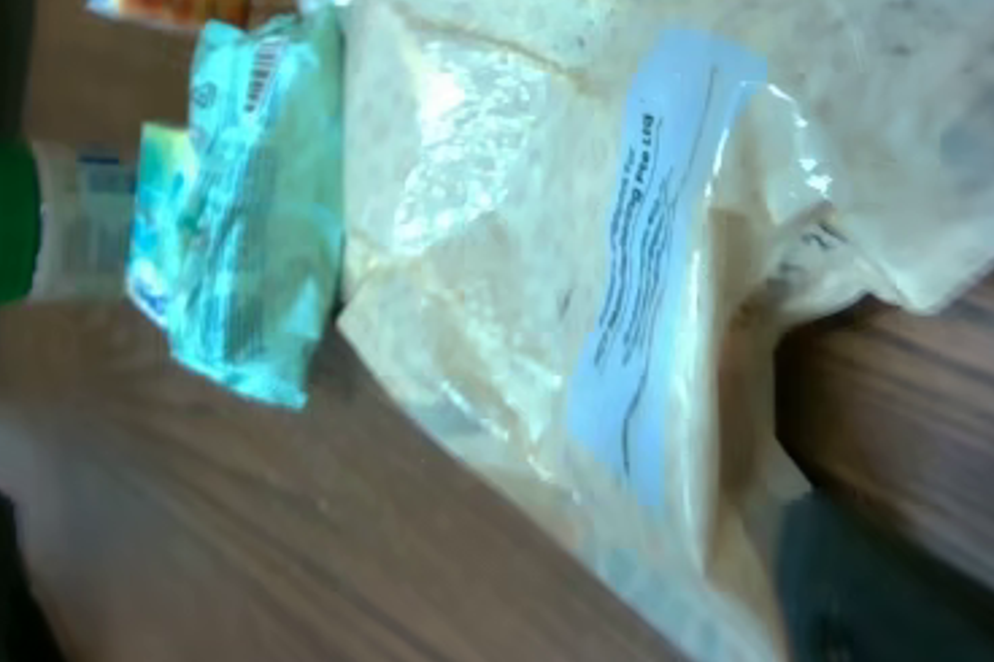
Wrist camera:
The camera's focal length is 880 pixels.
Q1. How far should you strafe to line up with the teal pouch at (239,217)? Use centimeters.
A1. left 5.3 centimeters

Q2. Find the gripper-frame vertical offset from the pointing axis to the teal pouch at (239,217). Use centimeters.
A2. down 4.0 centimeters

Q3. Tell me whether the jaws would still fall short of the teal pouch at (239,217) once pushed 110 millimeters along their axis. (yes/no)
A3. yes

